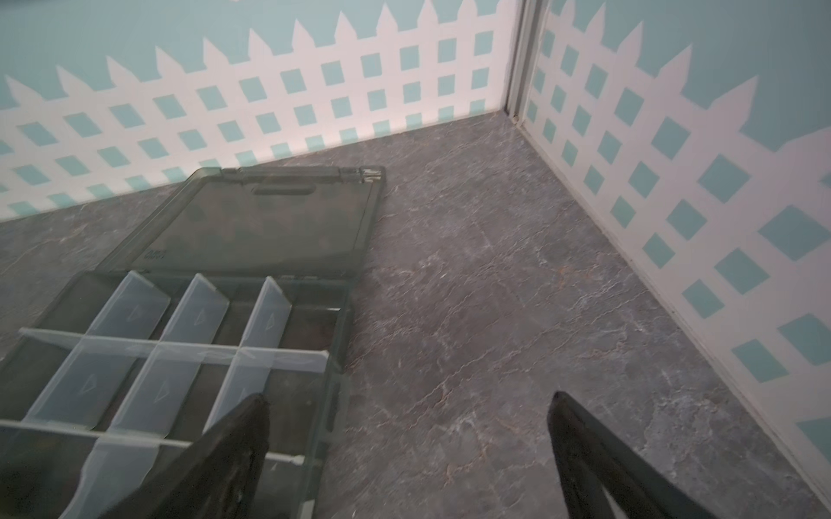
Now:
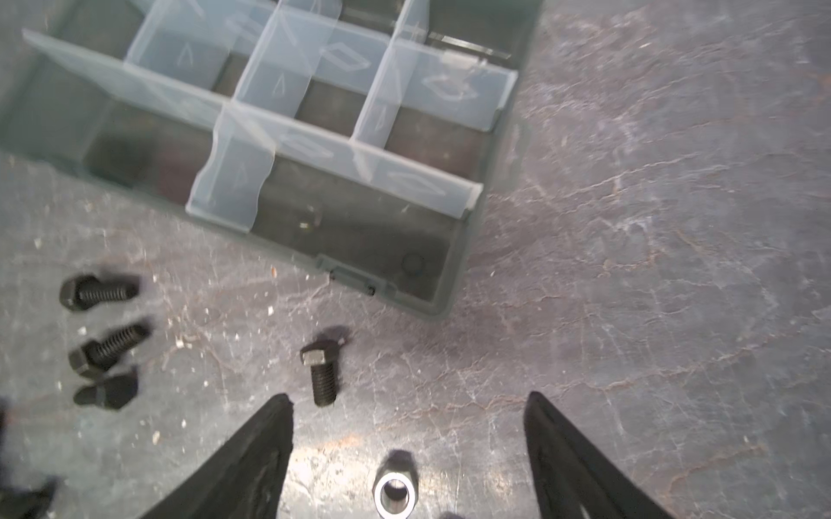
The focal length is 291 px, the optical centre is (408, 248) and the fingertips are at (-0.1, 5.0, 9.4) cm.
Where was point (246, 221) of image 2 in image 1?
out of view
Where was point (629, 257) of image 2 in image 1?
[466, 456]
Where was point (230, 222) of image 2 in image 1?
out of view
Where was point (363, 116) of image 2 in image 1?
[214, 410]
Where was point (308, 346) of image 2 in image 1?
out of view
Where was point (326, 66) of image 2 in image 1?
[209, 357]
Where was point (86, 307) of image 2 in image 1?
out of view
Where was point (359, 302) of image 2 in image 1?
out of view
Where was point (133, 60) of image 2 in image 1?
[31, 415]
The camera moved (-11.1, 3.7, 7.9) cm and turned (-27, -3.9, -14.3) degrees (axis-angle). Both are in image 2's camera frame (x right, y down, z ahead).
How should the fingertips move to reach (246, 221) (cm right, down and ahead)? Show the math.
Match in image 1: out of view, so can't triangulate
Depth by eye: about 19.6 cm
Right of the camera = (x - centre x) * depth / focal length = (246 - 408) * 19.6 / 291 = -10.9 cm
Down from the camera = (y - centre y) * depth / focal length = (221 - 248) * 19.6 / 291 = -1.8 cm
Offset = (right, down, depth) - fingertips = (-10.9, -1.8, 19.6) - (-0.1, 5.0, 9.4) = (-10.8, -6.8, 10.2) cm
Between the fingers? no
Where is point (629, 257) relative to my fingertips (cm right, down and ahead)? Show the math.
Match in image 1: (466, 456)
Lens distortion: small
With the camera's turn undone = (466, 456) rotated by (27, 3.9, 14.3) degrees = (445, 302)
Parallax in x = 445 - 629 = -184 px
Pixels from centre = 445 - 408 = 37 px
Depth = (focal length * move right - pixels from centre * move ahead) / parallax = (291 * (-11.1) - 37 * 7.9) / (-184) = (-3230.1 - 292.3) / (-184) = -3522.4 / (-184) = 19.1 cm
Right of the camera = (x - centre x) * depth / focal length = (629 - 408) * 19.1 / 291 = 14.5 cm
Down from the camera = (y - centre y) * depth / focal length = (257 - 248) * 19.1 / 291 = 0.6 cm
Offset = (right, down, depth) - fingertips = (14.5, 0.6, 19.1) - (-0.1, 5.0, 9.4) = (14.6, -4.4, 9.7) cm
Between the fingers? no
